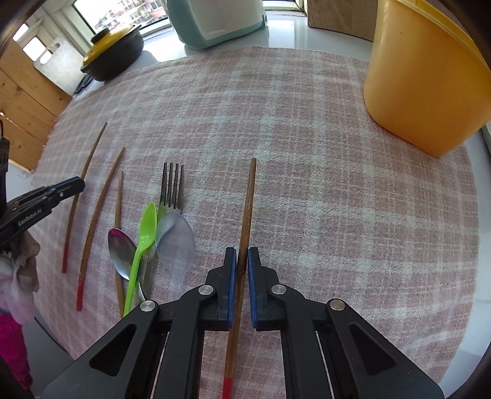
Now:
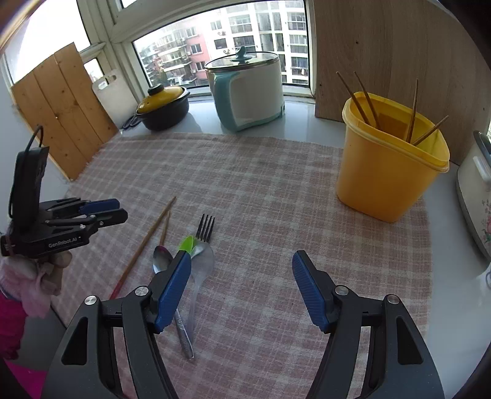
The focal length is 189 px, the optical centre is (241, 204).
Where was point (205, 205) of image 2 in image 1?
[169, 148]
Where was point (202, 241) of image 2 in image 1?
[171, 208]
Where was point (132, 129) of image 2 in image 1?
[84, 90]
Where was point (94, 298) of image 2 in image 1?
on the gripper
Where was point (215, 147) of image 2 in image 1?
[177, 72]
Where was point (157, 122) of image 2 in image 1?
[105, 67]
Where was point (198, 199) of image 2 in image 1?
[158, 143]
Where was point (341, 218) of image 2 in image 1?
[382, 148]
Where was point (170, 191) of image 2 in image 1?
[122, 142]
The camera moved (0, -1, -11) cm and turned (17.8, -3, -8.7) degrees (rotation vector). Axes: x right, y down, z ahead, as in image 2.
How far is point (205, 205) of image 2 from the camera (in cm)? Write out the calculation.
Same point in image 1: (169, 148)
Lens distortion: too large to triangulate
Depth ≈ 30.0 cm
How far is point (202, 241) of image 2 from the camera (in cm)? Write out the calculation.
Same point in image 1: (171, 208)
Lens distortion: small
With the camera's turn undone = (171, 208) rotated by (-17.8, 3, 8.7) degrees = (175, 258)
Shift in x = 175 - 202 = -27 px
Pixels from centre = 175 - 241 = -66 px
Depth = (focal length · move right - pixels from centre · move ahead) / shift = (189 · 0 - (-66) · (-11)) / (-27) = (0 - 726) / (-27) = -726 / (-27) = 26.9 cm
